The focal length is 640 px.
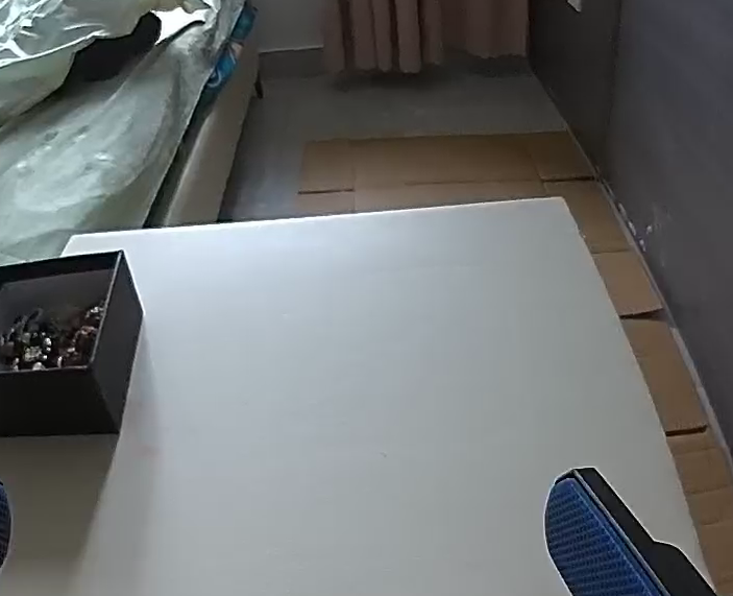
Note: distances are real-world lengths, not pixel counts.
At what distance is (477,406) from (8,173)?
0.59m

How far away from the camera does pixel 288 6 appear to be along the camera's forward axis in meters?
1.74

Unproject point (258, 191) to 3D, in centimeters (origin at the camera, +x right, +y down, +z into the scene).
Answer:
(-23.8, -23.7, 140.2)

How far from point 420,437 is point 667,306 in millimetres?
840

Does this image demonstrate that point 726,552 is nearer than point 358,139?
Yes

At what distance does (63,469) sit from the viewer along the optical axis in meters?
0.34

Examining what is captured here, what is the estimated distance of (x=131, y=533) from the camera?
0.31 metres

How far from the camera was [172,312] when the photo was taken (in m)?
0.45

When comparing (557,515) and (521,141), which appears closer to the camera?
(557,515)

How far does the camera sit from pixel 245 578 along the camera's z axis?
0.29 m

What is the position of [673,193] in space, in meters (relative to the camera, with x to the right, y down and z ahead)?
(0.520, -0.170, 0.987)

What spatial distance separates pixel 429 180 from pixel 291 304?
1004 mm

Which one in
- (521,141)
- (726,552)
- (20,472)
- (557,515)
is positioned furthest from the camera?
(521,141)

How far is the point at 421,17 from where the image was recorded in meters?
1.65

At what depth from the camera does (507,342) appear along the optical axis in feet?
1.32

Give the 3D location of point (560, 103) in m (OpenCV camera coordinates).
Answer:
(0.518, -0.500, 1.582)

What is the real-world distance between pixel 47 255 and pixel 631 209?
1.05 meters

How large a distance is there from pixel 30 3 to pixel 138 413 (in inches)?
44.55

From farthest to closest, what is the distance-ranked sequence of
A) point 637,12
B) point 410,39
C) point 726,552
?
point 410,39, point 637,12, point 726,552

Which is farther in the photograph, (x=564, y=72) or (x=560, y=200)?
(x=564, y=72)

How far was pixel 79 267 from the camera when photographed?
0.41 m

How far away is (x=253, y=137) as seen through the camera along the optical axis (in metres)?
1.61

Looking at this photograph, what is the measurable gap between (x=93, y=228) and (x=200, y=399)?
1.009 feet
